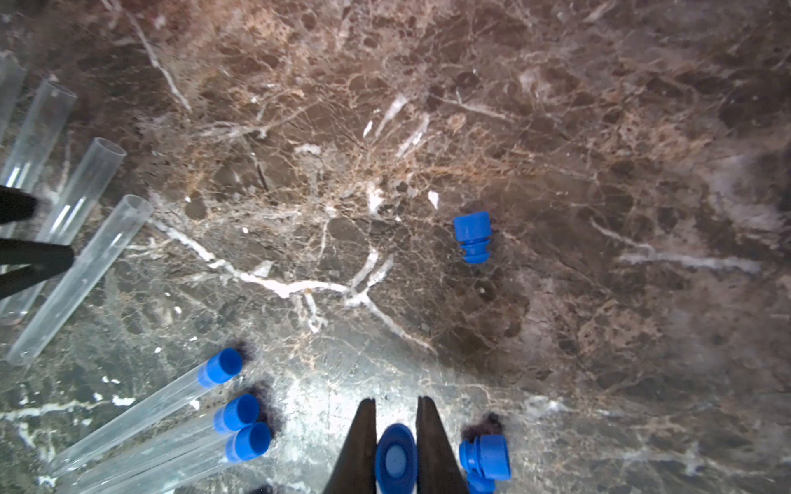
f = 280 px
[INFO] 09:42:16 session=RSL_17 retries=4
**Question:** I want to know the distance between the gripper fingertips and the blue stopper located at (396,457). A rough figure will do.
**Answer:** Approximately 2 centimeters.

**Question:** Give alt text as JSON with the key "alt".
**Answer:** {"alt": "Clear tubes and blue stoppers on a marbled surface, with a black gripper holding one stopper"}

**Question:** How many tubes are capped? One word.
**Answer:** Three

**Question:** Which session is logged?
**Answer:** RSL_17

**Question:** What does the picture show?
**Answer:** A gripper holds a blue stopper over a brown and grey marbled surface, with clear tubes on the left and more blue stoppers lying nearby.

